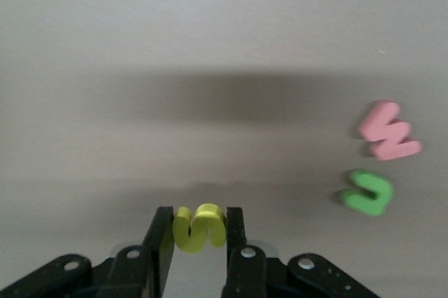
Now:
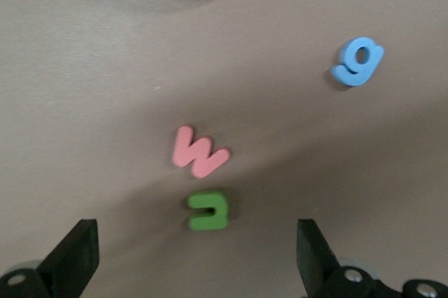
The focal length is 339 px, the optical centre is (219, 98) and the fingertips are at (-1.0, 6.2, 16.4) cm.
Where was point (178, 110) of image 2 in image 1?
[395, 83]
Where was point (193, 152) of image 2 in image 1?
[387, 131]
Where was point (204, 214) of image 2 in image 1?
[364, 195]
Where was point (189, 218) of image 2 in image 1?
[347, 192]
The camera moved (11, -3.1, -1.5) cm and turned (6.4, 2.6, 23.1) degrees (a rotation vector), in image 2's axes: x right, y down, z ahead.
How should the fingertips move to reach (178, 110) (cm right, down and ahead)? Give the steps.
Match in image 1: (395, 83)
Lens distortion: small
Without the rotation = (395, 83) rotated by (-6.4, -2.6, -23.1) degrees = (363, 57)
Disparity in x = 363 - 178 = 185 px
Pixels from centre = 363 - 219 = 144 px
Depth = (focal length * move right - pixels from centre * move ahead) / disparity = (339 * 11 - 144 * (-1.5)) / 185 = (3729 - (-216)) / 185 = 3945 / 185 = 21.3 cm
Right of the camera = (x - centre x) * depth / focal length = (178 - 219) * 21.3 / 339 = -2.6 cm
Down from the camera = (y - centre y) * depth / focal length = (110 - 98) * 21.3 / 339 = 0.8 cm
Offset = (right, down, depth) - fingertips = (-2.6, 0.8, 21.3) - (-1.0, 6.2, 16.4) = (-1.6, -5.4, 4.9) cm
If I closed now, would that point be between the fingertips? no
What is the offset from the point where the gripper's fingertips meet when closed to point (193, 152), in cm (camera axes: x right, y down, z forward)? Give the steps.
Match in image 1: (387, 131)
Lens distortion: small
Without the rotation = (387, 131) rotated by (-6.4, -2.6, -23.1) degrees = (376, 103)
Disparity in x = 376 - 193 = 183 px
Pixels from centre = 376 - 219 = 157 px
Depth = (focal length * move right - pixels from centre * move ahead) / disparity = (339 * 11 - 157 * (-1.5)) / 183 = (3729 - (-235.5)) / 183 = 3964.5 / 183 = 21.7 cm
Right of the camera = (x - centre x) * depth / focal length = (193 - 219) * 21.7 / 339 = -1.7 cm
Down from the camera = (y - centre y) * depth / focal length = (152 - 98) * 21.7 / 339 = 3.5 cm
Offset = (right, down, depth) - fingertips = (-1.7, 3.5, 21.7) - (-1.0, 6.2, 16.4) = (-0.7, -2.7, 5.3) cm
If I closed now, would that point be between the fingertips? no
